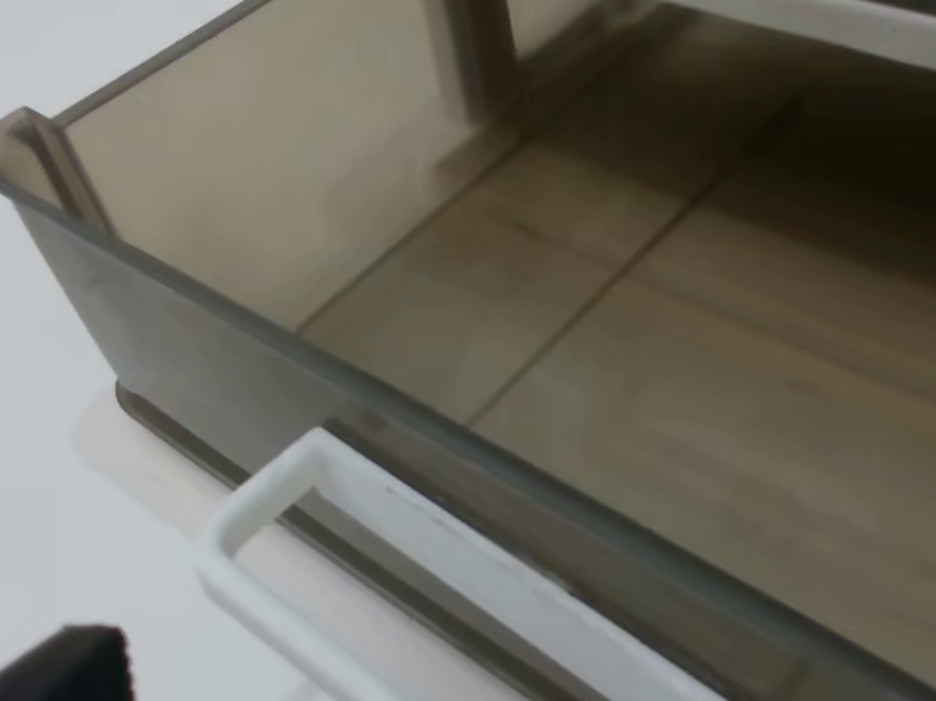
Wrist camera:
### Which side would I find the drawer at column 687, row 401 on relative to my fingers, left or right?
Right.

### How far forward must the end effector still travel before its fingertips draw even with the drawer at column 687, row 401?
18.8 cm.

